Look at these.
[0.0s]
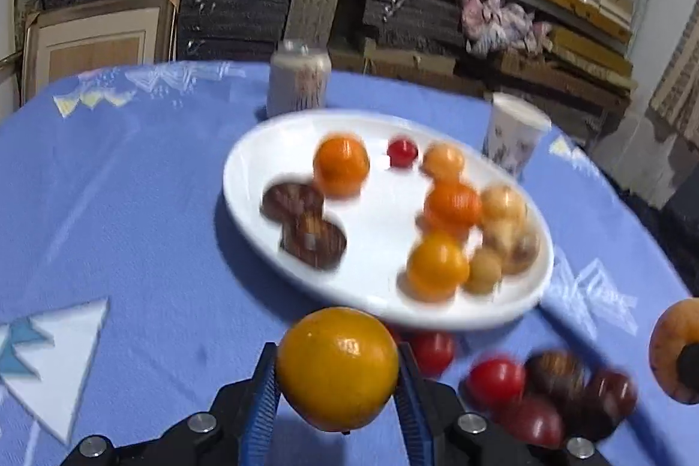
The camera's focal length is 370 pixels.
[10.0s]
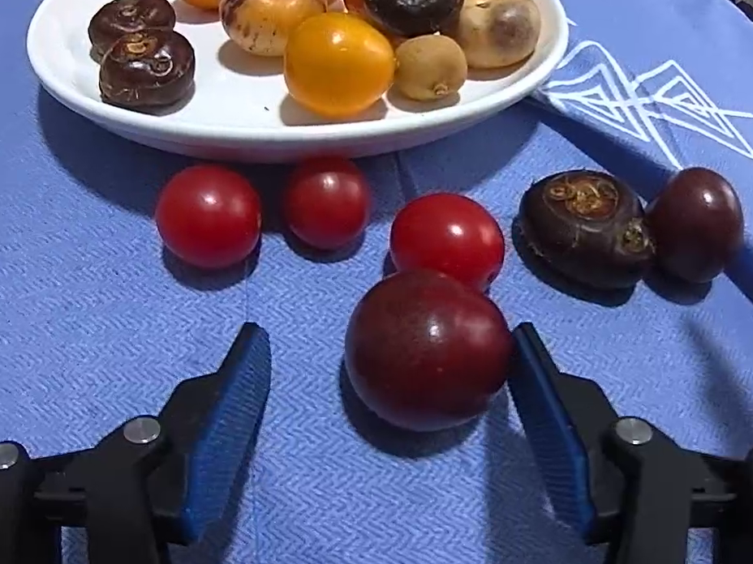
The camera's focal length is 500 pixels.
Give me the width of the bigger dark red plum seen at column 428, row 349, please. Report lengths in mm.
about 36 mm
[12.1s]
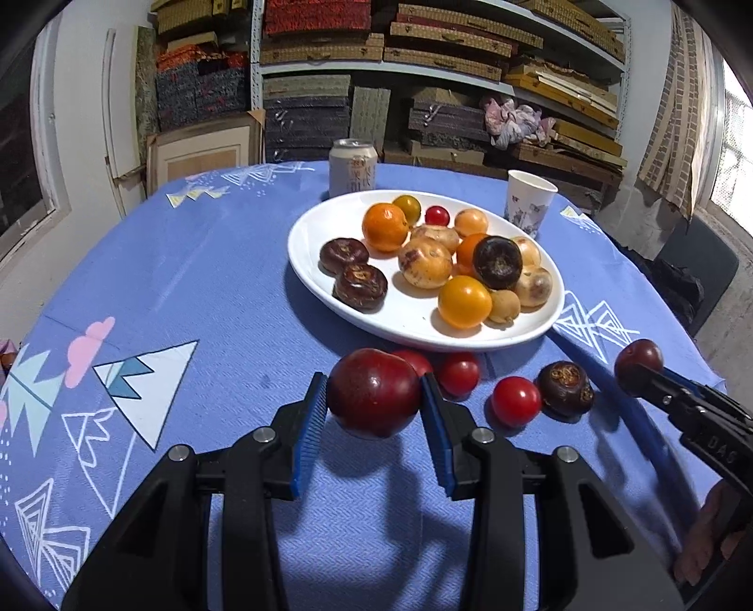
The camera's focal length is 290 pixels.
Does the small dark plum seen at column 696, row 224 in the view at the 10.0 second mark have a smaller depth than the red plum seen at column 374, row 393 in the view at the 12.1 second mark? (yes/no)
no
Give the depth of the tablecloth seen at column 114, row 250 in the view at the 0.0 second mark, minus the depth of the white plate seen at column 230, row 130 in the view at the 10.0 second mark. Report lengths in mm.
89 mm
